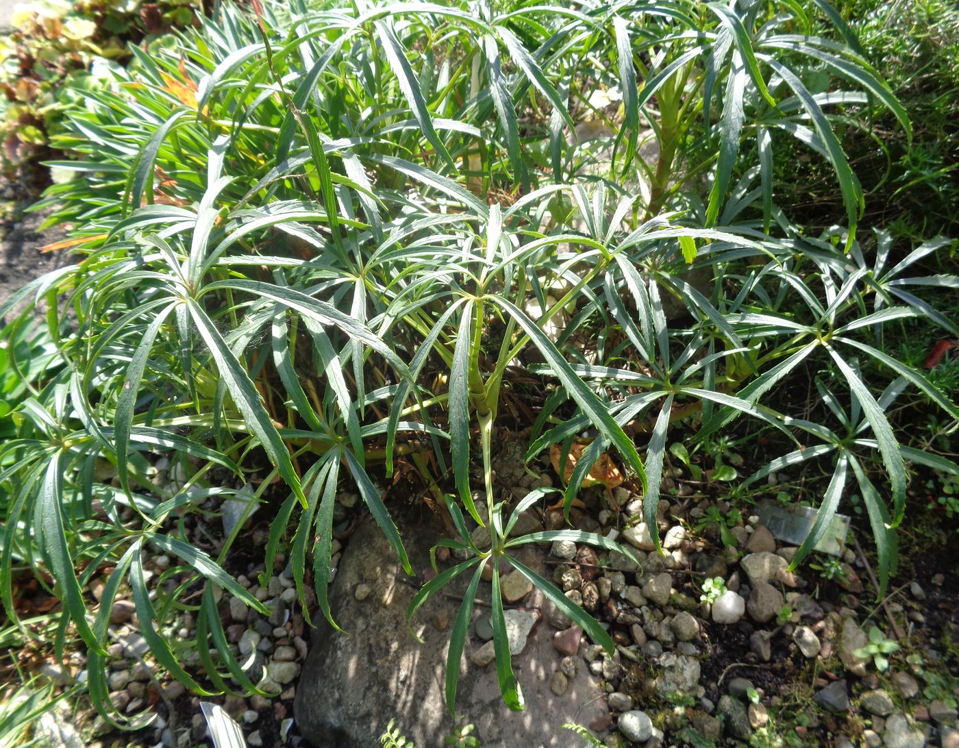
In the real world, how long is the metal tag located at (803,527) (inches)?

3 inches

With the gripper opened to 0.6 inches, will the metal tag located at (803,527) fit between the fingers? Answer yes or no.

No

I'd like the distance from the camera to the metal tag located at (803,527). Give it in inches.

25 inches

